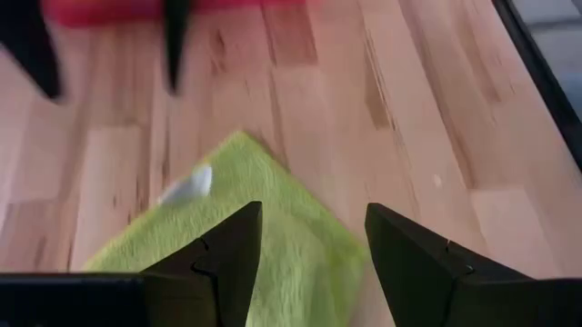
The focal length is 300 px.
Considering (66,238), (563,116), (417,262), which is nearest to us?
(417,262)

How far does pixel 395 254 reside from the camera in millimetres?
84

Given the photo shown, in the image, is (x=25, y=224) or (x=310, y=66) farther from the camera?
(x=310, y=66)

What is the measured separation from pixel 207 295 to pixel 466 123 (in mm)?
243

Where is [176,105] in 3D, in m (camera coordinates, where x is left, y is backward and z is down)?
(0.088, -0.221, -0.045)

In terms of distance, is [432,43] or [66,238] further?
[432,43]

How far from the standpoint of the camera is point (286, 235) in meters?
0.190

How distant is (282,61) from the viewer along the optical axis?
243 millimetres

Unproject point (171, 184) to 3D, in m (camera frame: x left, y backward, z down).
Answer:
(0.082, -0.198, 0.013)

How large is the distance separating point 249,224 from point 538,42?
331 mm

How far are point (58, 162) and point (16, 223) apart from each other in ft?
0.145

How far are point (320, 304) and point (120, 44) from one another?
25.0cm

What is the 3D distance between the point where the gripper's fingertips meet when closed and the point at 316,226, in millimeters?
87

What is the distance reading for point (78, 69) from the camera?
0.746 ft

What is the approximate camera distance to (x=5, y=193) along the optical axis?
0.619 ft

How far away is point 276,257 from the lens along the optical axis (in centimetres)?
18.5

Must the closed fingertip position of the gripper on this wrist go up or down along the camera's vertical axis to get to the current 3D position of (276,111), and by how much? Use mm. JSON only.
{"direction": "up", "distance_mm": 61}

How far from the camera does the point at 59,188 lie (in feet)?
0.630

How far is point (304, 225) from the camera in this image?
0.193 meters

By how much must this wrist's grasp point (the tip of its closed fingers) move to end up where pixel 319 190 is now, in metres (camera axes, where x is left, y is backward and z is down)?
(-0.008, -0.094, -0.002)

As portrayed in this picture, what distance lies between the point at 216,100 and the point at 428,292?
0.198m

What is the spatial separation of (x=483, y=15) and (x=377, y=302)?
281mm

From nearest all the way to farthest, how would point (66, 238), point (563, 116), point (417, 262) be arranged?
1. point (417, 262)
2. point (66, 238)
3. point (563, 116)

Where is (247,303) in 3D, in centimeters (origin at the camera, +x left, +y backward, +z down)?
(1.3, -8.6, 4.0)

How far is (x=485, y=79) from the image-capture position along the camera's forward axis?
9.84 inches

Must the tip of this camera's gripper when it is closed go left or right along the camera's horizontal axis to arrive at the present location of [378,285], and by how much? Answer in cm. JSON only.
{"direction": "right", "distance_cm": 4.3}
